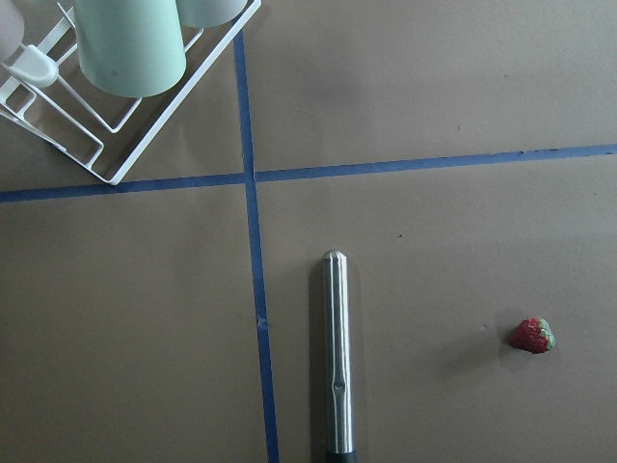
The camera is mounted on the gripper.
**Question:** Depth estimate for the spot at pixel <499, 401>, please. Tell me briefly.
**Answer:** Maybe 410 mm.

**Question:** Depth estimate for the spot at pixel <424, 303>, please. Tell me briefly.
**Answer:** Maybe 414 mm.

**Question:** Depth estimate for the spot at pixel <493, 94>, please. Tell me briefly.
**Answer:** Maybe 436 mm.

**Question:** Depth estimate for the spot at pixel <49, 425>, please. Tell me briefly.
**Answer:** Maybe 383 mm.

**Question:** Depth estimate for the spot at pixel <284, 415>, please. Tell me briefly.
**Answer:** Maybe 397 mm.

